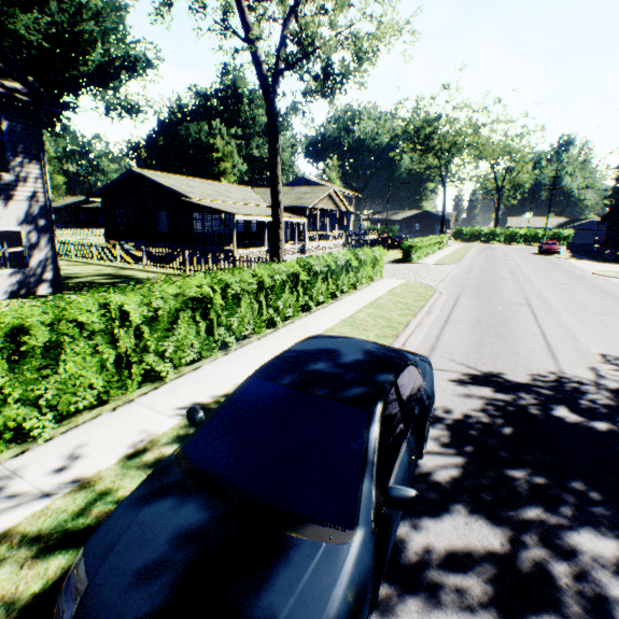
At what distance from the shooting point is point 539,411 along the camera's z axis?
615cm

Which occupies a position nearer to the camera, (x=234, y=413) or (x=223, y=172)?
(x=234, y=413)

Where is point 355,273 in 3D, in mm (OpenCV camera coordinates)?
(2091, -1637, 15780)

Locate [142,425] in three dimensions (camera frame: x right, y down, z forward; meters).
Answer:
(-2.46, 1.71, 5.03)

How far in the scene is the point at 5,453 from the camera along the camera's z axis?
430 cm

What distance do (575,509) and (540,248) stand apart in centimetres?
4792

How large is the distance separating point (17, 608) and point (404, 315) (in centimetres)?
1081

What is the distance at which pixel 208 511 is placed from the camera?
2425 mm

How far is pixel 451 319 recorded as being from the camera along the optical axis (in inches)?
473

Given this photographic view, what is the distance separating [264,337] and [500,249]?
5339cm

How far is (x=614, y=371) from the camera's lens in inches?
316

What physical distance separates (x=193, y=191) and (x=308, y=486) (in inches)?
1092

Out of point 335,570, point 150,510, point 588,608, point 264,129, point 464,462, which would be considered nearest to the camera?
point 335,570

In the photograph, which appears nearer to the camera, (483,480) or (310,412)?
(310,412)

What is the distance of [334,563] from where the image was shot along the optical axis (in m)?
2.15

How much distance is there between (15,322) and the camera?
4.15 m

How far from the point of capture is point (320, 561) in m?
2.15

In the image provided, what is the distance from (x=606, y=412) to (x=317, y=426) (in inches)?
242

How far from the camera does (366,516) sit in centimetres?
242

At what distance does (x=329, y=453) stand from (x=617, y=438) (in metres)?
5.38

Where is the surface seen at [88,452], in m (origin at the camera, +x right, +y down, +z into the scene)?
(-2.87, 1.85, 4.41)

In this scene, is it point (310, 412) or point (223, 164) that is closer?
point (310, 412)

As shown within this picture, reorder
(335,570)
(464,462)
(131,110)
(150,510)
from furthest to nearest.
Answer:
(131,110) > (464,462) > (150,510) > (335,570)
